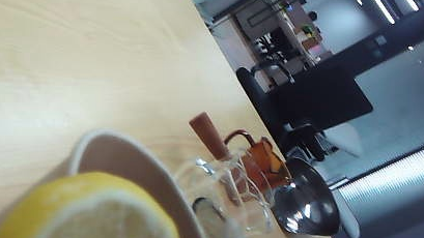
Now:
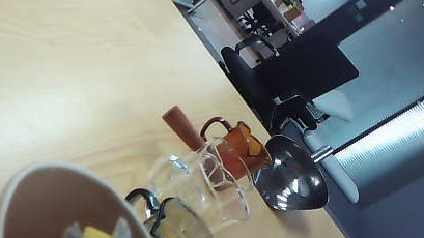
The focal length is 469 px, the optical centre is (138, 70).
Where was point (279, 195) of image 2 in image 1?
[290, 218]
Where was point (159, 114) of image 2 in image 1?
[184, 119]
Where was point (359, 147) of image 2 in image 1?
[364, 184]
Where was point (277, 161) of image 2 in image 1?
[292, 184]
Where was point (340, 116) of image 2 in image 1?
[349, 150]
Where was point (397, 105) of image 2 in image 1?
[408, 145]
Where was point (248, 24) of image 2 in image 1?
[264, 48]
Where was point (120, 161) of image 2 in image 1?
hidden
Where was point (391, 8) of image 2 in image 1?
[410, 48]
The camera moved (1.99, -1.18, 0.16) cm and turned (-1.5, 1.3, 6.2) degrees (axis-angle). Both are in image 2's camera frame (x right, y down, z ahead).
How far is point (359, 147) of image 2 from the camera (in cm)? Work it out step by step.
Match in image 1: (364, 184)
Lens distortion: small
Corrected for the turn = (364, 184) rotated by (1.5, -1.3, -6.2) degrees = (360, 146)
Disparity in x = 360 - 359 = 1 px, too small to triangulate
Depth by eye ≈ 483.7 cm
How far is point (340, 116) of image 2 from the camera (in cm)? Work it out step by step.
Match in image 1: (349, 150)
Lens distortion: small
Corrected for the turn = (349, 150) rotated by (1.5, -1.3, -6.2) degrees = (342, 114)
Disparity in x = 342 - 340 = 2 px, too small to triangulate
Depth by eye ≈ 448.7 cm
